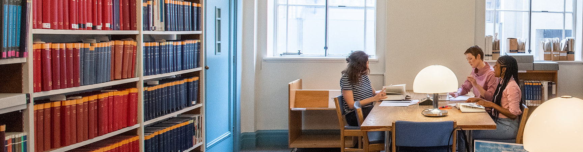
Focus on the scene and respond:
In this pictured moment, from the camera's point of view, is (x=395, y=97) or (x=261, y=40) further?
(x=261, y=40)

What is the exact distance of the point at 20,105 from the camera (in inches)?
88.0

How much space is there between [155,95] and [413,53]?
321cm

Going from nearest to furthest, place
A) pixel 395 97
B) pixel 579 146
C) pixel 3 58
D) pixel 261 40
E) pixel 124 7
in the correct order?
1. pixel 579 146
2. pixel 3 58
3. pixel 124 7
4. pixel 395 97
5. pixel 261 40

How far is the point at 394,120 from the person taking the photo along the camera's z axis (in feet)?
11.3

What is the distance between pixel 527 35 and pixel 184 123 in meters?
4.40

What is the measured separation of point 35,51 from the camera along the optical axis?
2.37 meters

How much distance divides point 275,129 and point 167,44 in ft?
8.87

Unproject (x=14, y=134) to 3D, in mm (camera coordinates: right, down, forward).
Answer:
(-1257, 267, 2215)

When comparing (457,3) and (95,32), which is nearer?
(95,32)

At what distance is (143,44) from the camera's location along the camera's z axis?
3.23 meters

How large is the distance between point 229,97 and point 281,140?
1.06m

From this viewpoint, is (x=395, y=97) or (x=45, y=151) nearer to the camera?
(x=45, y=151)

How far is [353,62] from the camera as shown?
4.66 m

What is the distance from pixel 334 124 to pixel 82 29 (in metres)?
3.72

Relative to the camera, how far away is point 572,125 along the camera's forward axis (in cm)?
143

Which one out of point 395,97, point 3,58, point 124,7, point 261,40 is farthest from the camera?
point 261,40

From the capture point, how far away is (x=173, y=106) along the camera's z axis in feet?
12.0

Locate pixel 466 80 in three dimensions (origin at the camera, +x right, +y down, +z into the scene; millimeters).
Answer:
(1830, 51, 5117)

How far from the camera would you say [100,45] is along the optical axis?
2.79 m

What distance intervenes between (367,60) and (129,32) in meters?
2.39

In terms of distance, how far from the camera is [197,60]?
13.1 ft

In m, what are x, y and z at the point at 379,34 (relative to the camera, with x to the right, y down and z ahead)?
(1.03, -0.48, 5.72)
